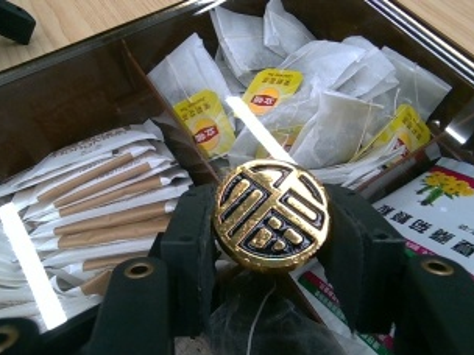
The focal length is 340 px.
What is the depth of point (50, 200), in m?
0.143
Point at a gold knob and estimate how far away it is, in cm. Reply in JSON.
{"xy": [270, 215], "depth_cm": 8.9}
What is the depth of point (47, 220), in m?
0.137
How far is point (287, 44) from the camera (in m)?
0.185
